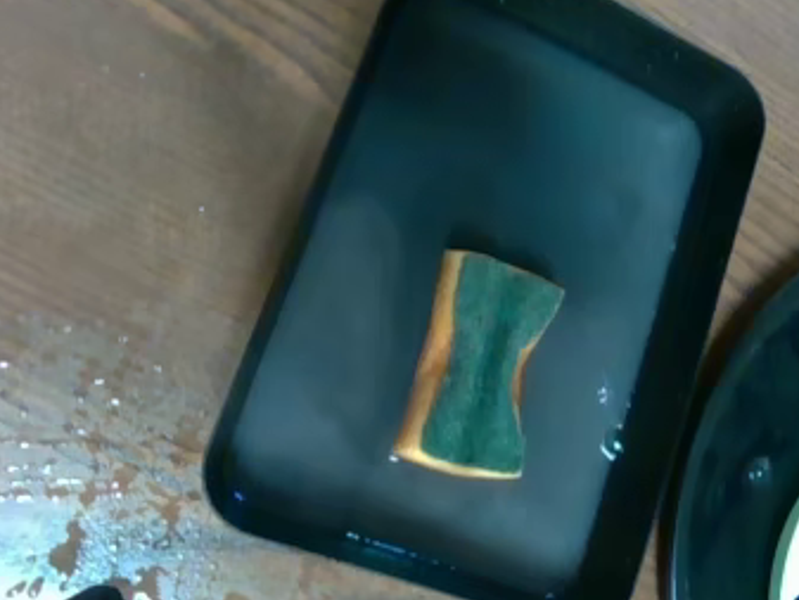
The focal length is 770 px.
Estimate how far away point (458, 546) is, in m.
0.35
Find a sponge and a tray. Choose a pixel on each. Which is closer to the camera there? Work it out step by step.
Sponge: at (494, 300), depth ≈ 32.7 cm
Tray: at (548, 141), depth ≈ 37.3 cm
Compare the depths: 32.7 < 37.3
Closer to the camera: sponge
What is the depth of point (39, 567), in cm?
29.7
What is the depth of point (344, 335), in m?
0.34
